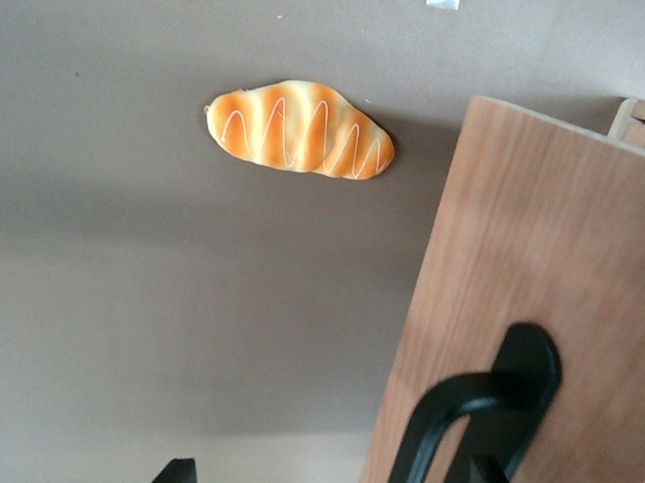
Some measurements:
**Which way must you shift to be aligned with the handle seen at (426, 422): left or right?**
Right for the handle seen at (426, 422).

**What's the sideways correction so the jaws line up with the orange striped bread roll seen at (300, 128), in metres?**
0.030m to the left or so.

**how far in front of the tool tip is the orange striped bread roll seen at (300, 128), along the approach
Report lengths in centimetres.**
About 17.2cm along the axis.

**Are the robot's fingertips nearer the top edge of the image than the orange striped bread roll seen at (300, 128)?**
No.

